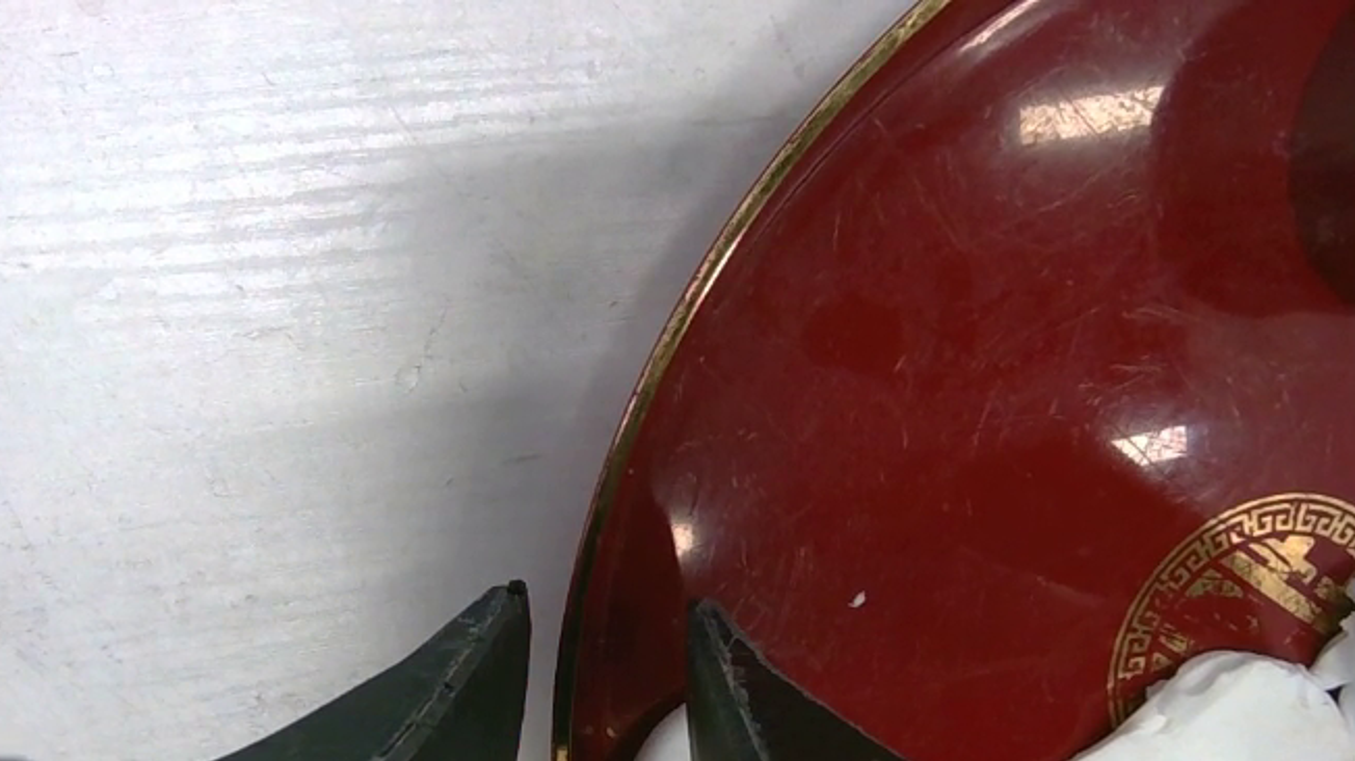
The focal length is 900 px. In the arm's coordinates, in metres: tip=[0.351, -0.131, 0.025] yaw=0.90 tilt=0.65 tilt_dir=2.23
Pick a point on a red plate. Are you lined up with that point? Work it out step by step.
Red plate: at (1081, 383)
Going straight down, the gripper lands at: (596, 595)
Gap right in the picture ~ 0.090 m
Gap up in the picture ~ 0.036 m
Picture right, in the arm's axes = (cos(yaw), sin(yaw)) = (cos(0.90), sin(0.90)) = (0.622, 0.783)
Picture up, in the arm's axes = (-sin(yaw), cos(yaw)) = (-0.783, 0.622)
Move = gap right * picture right + gap up * picture up = 0.090 * (0.622, 0.783) + 0.036 * (-0.783, 0.622) = (0.028, 0.093) m
New position = tip + move = (0.351, -0.131) + (0.028, 0.093) = (0.379, -0.038) m
Distance to move = sqrt(0.028**2 + 0.093**2) = 0.097 m
Lined up (within 0.02 m)? 0.097 >= 0.02, so no
